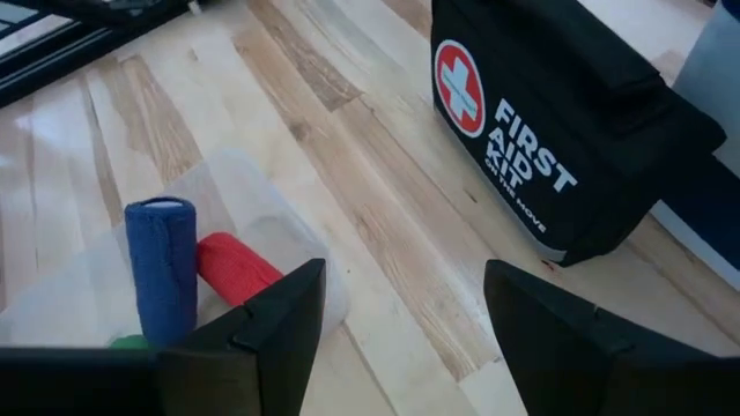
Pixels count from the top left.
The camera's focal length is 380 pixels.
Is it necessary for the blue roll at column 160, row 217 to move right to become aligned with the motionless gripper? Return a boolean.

True

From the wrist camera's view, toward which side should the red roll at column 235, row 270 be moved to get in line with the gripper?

Right

